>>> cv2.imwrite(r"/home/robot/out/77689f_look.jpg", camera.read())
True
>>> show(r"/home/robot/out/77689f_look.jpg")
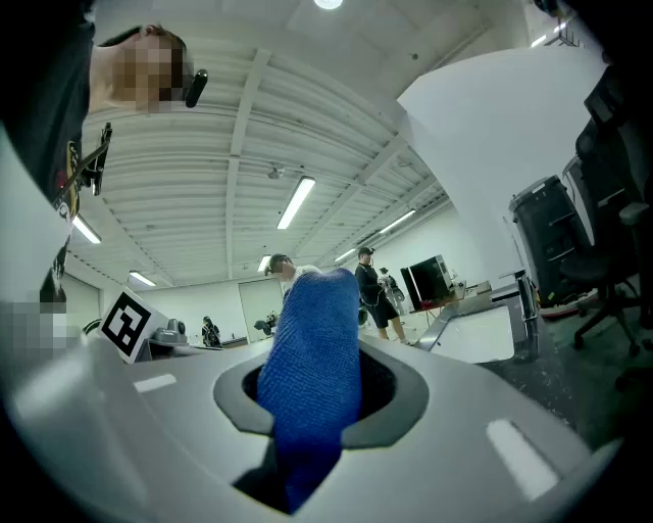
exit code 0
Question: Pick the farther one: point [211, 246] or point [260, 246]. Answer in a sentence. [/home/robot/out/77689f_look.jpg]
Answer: Seen from the camera, of point [211, 246] and point [260, 246] the further one is point [260, 246].

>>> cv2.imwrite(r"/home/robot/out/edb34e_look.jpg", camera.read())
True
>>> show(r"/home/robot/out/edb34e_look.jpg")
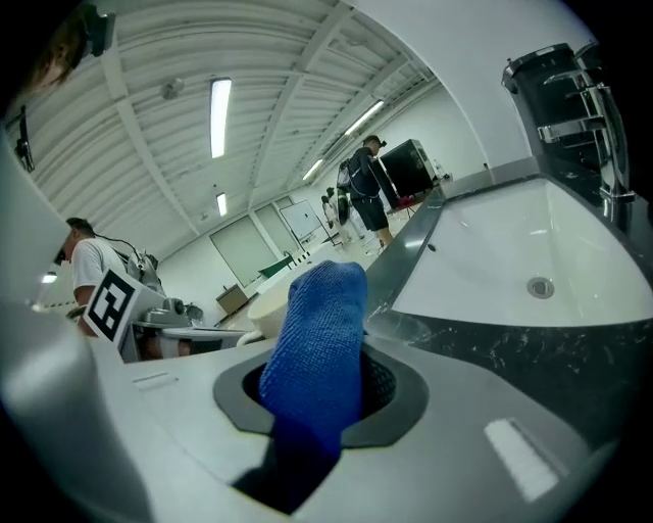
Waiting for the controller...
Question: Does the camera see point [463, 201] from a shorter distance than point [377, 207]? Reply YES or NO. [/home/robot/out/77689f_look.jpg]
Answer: YES.

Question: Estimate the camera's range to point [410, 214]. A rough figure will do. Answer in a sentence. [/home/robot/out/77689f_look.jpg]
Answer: The z-distance from the camera to point [410, 214] is 3.8 metres.

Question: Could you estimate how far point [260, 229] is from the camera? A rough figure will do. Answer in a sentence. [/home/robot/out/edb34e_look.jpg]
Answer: The depth at point [260, 229] is 5.2 metres.

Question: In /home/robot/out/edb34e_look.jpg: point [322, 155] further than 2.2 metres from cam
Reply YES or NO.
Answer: YES.

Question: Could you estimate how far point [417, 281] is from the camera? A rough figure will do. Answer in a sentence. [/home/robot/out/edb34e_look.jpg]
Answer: Point [417, 281] sits 0.2 metres from the camera.

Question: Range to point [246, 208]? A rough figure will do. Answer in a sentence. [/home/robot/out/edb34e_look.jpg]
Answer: The distance from the camera to point [246, 208] is 4.9 metres.

